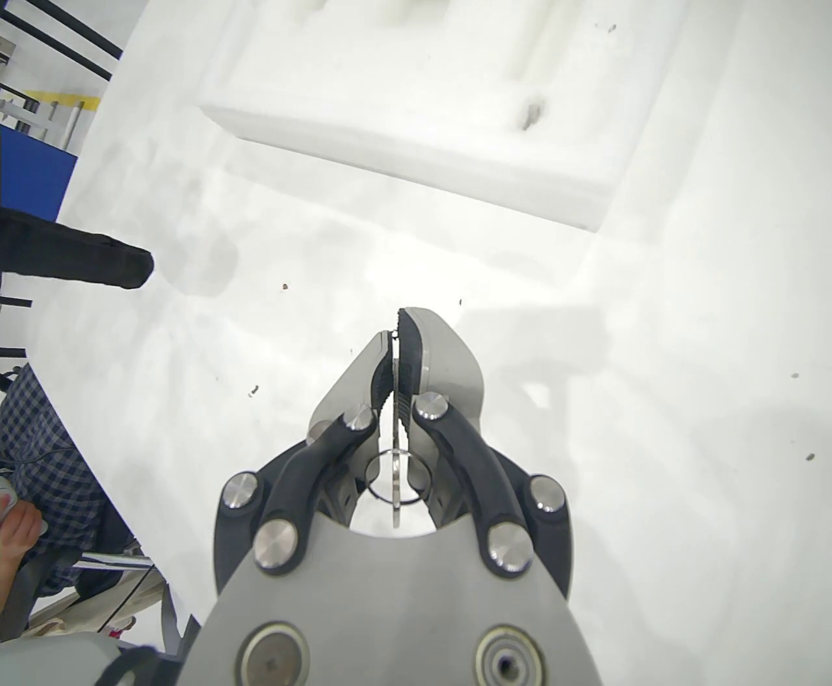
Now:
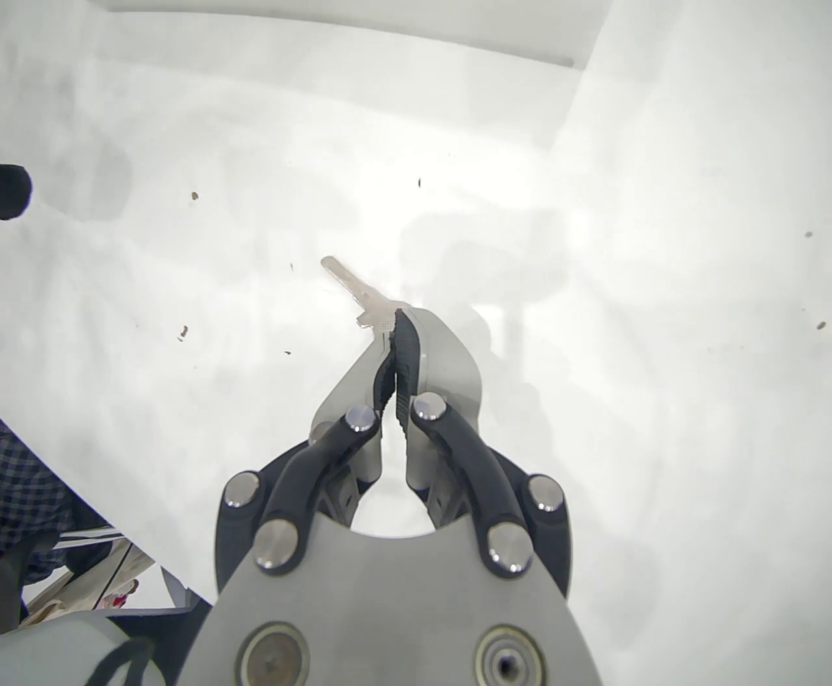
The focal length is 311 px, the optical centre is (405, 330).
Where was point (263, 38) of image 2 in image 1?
[355, 182]
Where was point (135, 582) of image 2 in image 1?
[133, 619]
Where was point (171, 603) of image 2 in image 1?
[163, 647]
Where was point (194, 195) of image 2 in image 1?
[284, 286]
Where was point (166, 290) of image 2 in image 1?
[247, 355]
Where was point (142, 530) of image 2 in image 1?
[173, 560]
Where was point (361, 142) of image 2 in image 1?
[418, 266]
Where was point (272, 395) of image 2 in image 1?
hidden
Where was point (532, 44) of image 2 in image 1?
[554, 213]
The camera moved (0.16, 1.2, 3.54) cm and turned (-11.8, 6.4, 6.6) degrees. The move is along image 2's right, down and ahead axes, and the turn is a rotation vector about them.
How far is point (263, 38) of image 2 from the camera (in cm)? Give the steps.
Match in image 1: (355, 182)
Lens distortion: too large to triangulate
Depth by eye ≈ 14.9 cm
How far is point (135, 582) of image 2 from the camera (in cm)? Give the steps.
Match in image 1: (133, 619)
Lens distortion: too large to triangulate
Depth by eye ≈ 70.3 cm
